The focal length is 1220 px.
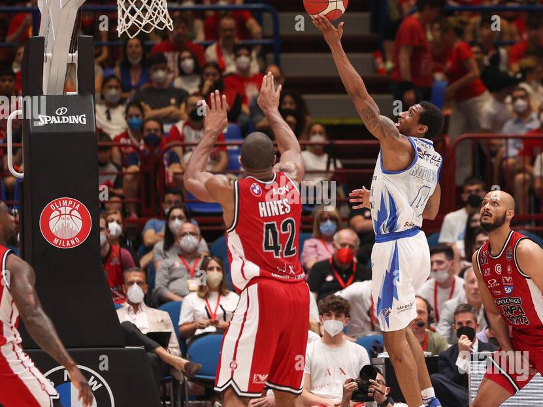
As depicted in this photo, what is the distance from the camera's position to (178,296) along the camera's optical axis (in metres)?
11.4

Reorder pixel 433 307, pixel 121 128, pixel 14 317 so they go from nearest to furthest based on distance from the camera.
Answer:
pixel 14 317
pixel 433 307
pixel 121 128

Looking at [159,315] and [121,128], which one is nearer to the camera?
[159,315]

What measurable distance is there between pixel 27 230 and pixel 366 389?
257 cm

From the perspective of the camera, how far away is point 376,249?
8.39 metres

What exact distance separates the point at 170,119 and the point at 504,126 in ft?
12.5

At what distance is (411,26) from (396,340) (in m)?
7.12

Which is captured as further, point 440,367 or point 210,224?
point 210,224

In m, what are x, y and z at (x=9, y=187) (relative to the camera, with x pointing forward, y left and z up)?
(12.34, 2.64, 0.16)

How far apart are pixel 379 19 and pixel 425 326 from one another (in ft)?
22.9

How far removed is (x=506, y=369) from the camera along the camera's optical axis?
8181 millimetres

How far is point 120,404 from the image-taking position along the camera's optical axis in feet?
26.6

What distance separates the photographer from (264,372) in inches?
302

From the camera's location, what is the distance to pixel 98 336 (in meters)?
8.16

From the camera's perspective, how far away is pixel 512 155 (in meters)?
13.3

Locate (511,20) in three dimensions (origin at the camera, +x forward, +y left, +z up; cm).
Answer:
(1578, -312, 238)

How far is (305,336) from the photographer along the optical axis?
25.8 feet

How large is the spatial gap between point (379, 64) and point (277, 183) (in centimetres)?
822

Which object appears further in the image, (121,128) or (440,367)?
(121,128)

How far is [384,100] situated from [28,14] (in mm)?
4487

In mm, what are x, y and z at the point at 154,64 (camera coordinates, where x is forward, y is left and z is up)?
(13524, 1293, 1538)

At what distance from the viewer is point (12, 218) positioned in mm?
7744

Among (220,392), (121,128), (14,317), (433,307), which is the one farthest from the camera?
(121,128)
